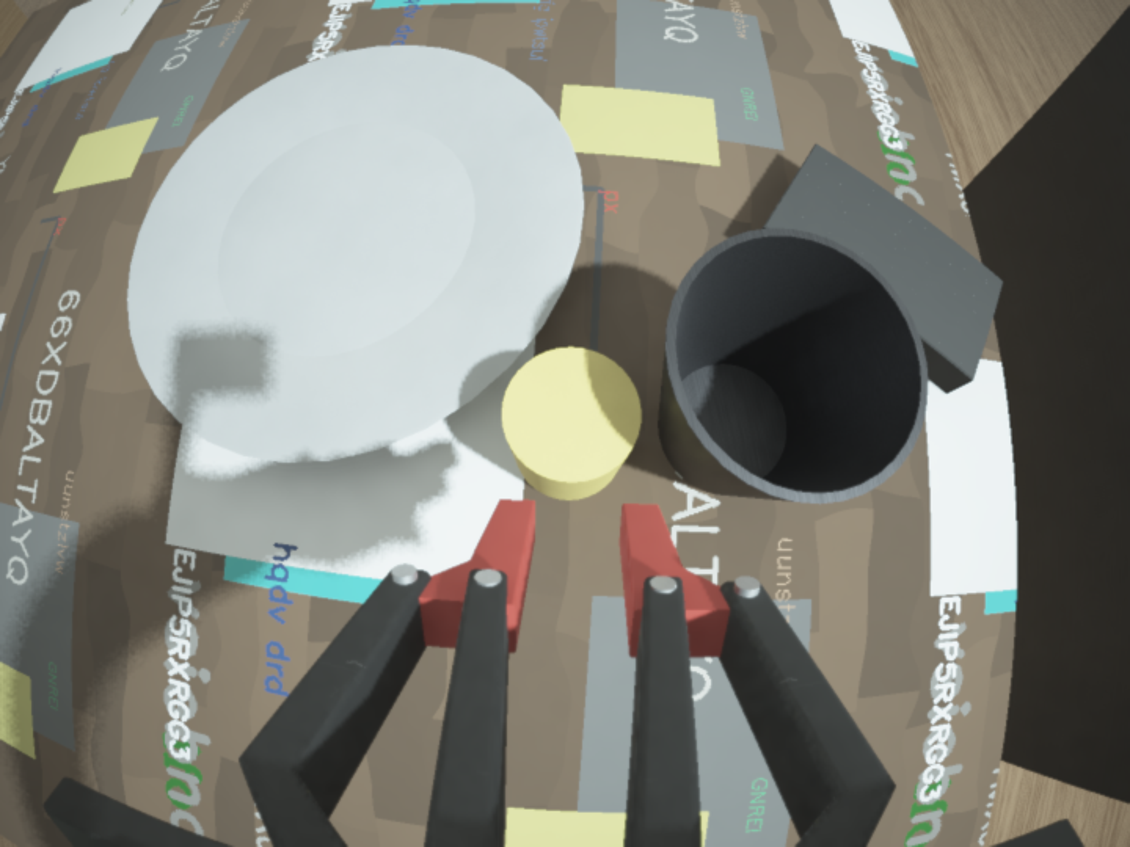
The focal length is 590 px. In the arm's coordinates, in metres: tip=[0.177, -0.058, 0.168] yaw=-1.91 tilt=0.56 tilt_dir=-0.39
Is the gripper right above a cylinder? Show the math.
Cylinder: pixel (570, 421)
Going straight down, the gripper lands at: (568, 540)
Offset right in the picture ≈ -0.002 m
Offset up in the picture ≈ 0.039 m
Picture right, in the arm's axes = (cos(yaw), sin(yaw)) = (cos(-1.91), sin(-1.91)) = (-0.333, -0.943)
Picture up, in the arm's axes = (-sin(yaw), cos(yaw)) = (0.943, -0.333)
Move = offset right × picture right + offset up × picture up = -0.002 × (-0.333, -0.943) + 0.039 × (0.943, -0.333) = (0.037, -0.011) m
Target = tip + move = (0.177, -0.058) + (0.037, -0.011) = (0.214, -0.069) m
Length of the move = √(0.037² + (-0.011)²) = 0.039 m
Lined up (within 0.02 m)? 0.039 ≥ 0.02, so no
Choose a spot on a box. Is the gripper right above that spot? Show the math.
Box: pixel (904, 256)
Going straight down, the gripper lands at: (568, 540)
Offset right in the picture ≈ 0.166 m
Offset up in the picture ≈ 0.140 m
Picture right, in the arm's axes = (cos(yaw), sin(yaw)) = (cos(-1.91), sin(-1.91)) = (-0.333, -0.943)
Picture up, in the arm's axes = (-sin(yaw), cos(yaw)) = (0.943, -0.333)
Move = offset right × picture right + offset up × picture up = 0.166 × (-0.333, -0.943) + 0.140 × (0.943, -0.333) = (0.077, -0.203) m
Target = tip + move = (0.177, -0.058) + (0.077, -0.203) = (0.254, -0.261) m
Length of the move = √(0.077² + (-0.203)²) = 0.217 m
Lined up (within 0.02 m)? 0.217 ≥ 0.02, so no
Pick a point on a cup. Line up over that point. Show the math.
Cup: pixel (790, 372)
Going straight down, the gripper lands at: (568, 540)
Offset right in the picture ≈ 0.094 m
Offset up in the picture ≈ 0.073 m
Picture right, in the arm's axes = (cos(yaw), sin(yaw)) = (cos(-1.91), sin(-1.91)) = (-0.333, -0.943)
Picture up, in the arm's axes = (-sin(yaw), cos(yaw)) = (0.943, -0.333)
Move = offset right × picture right + offset up × picture up = 0.094 × (-0.333, -0.943) + 0.073 × (0.943, -0.333) = (0.038, -0.113) m
Target = tip + move = (0.177, -0.058) + (0.038, -0.113) = (0.215, -0.171) m
Length of the move = √(0.038² + (-0.113)²) = 0.119 m
Lined up before the move (within 0.02 m)? 0.119 ≥ 0.02, so no
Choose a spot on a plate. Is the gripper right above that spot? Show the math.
Plate: pixel (353, 253)
Going straight down, the gripper lands at: (568, 540)
Offset right in the picture ≈ -0.114 m
Offset up in the picture ≈ 0.134 m
Picture right, in the arm's axes = (cos(yaw), sin(yaw)) = (cos(-1.91), sin(-1.91)) = (-0.333, -0.943)
Picture up, in the arm's axes = (-sin(yaw), cos(yaw)) = (0.943, -0.333)
Move = offset right × picture right + offset up × picture up = -0.114 × (-0.333, -0.943) + 0.134 × (0.943, -0.333) = (0.164, 0.063) m
Target = tip + move = (0.177, -0.058) + (0.164, 0.063) = (0.341, 0.005) m
Length of the move = √(0.164² + 0.063²) = 0.176 m
Lined up (within 0.02 m)? 0.176 ≥ 0.02, so no
